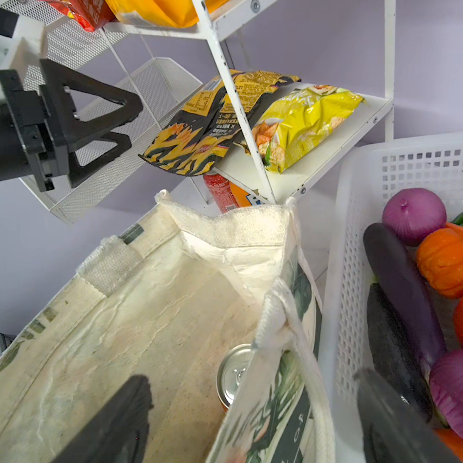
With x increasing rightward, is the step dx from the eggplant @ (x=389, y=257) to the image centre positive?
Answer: no
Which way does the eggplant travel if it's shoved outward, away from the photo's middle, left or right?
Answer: right
